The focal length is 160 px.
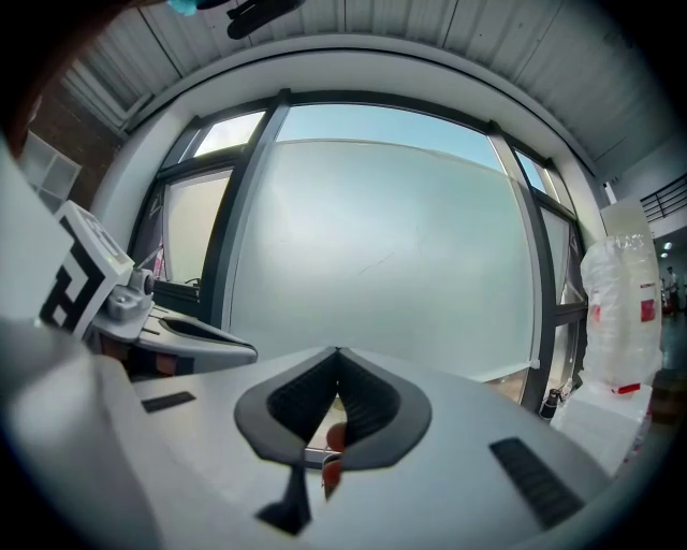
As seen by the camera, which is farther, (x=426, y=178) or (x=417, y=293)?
(x=426, y=178)

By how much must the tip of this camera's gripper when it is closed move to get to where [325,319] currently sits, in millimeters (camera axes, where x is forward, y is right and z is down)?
(499, -53, 133)

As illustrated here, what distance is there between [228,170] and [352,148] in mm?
735

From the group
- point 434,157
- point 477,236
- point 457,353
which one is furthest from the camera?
point 434,157

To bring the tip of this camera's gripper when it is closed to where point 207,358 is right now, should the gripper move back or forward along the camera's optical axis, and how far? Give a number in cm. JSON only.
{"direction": "back", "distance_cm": 2.4}

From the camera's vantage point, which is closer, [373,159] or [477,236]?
[477,236]

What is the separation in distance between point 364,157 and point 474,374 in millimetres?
1182

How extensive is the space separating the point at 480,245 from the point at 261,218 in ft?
3.454

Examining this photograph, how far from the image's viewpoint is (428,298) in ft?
1.989

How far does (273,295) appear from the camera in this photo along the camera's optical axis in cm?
63.1

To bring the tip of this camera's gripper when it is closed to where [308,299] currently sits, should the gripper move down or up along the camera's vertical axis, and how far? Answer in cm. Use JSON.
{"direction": "down", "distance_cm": 5.7}

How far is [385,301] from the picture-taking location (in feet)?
2.003

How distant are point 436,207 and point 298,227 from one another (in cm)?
64.1

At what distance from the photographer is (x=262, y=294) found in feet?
2.079

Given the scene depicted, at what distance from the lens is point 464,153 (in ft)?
2.465

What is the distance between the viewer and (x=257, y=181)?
2.363 ft

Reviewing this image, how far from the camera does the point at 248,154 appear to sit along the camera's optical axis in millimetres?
639

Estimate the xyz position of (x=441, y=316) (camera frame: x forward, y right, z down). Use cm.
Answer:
(59.1, 41.2, 18.5)

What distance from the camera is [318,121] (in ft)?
2.669

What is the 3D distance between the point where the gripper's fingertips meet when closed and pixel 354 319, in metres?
0.516

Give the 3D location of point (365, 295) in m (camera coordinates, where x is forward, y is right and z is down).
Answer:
(0.617, 0.093, 0.096)

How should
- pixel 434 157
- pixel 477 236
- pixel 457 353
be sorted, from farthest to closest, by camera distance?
pixel 434 157, pixel 477 236, pixel 457 353

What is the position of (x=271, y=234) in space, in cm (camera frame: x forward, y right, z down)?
(67.9, -31.2, -16.2)

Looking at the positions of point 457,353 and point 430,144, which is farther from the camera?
point 430,144

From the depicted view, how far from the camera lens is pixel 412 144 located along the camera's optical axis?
29.76 inches

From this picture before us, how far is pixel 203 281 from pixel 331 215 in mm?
599

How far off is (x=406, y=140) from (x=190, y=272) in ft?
5.029
